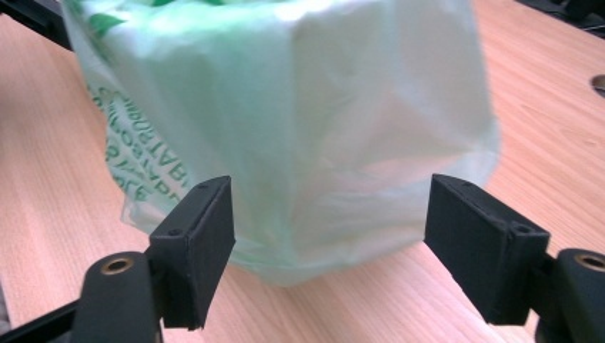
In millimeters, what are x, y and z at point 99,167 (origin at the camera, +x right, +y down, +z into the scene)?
(-158, -3, 240)

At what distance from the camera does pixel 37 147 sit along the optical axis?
25.0 cm

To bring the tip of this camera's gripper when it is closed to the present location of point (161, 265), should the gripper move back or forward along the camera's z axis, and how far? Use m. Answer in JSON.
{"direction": "back", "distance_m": 0.044}

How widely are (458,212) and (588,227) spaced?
21.4 centimetres

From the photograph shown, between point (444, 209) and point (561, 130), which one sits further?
point (561, 130)

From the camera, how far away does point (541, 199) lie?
0.234m

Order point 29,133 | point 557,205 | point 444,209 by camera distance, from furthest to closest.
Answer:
point 29,133, point 557,205, point 444,209

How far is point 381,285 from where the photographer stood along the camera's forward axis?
0.195 metres

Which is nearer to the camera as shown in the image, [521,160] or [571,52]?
[521,160]

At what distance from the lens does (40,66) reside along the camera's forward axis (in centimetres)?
31.0

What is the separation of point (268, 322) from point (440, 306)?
104 millimetres

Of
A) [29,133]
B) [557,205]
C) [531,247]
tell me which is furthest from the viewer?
[29,133]

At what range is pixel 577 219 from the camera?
0.739ft

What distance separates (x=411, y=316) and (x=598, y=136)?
0.806 ft

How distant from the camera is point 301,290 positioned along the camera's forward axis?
0.192 metres

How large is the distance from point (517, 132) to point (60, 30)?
1.126 feet

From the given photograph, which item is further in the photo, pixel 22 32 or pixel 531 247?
pixel 22 32

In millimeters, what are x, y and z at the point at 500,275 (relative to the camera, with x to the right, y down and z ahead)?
(45, 24, 70)

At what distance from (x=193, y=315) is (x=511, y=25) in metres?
0.465

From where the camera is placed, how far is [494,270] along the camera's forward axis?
0.236 ft

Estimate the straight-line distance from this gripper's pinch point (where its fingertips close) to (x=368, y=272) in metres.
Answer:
0.110

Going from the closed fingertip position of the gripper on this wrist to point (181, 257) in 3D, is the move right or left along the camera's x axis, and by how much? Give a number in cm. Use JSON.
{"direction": "left", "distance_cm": 3.5}

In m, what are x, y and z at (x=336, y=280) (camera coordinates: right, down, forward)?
(0.022, 0.069, 0.196)

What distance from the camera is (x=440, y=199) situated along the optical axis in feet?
0.311

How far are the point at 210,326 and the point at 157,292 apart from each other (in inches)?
5.19

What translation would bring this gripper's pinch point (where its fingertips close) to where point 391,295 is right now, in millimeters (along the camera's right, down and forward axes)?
(47, 70, 79)

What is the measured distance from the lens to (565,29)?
1.224ft
